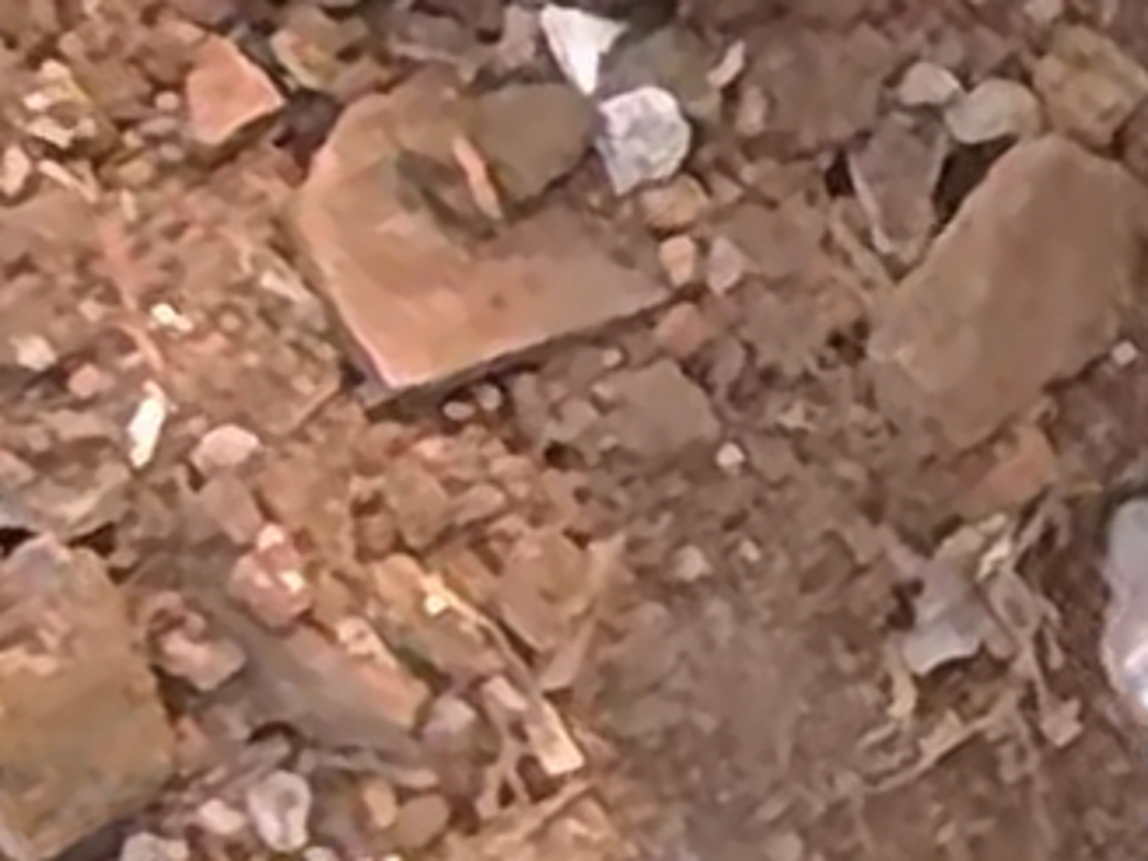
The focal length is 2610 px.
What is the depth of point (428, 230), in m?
0.717
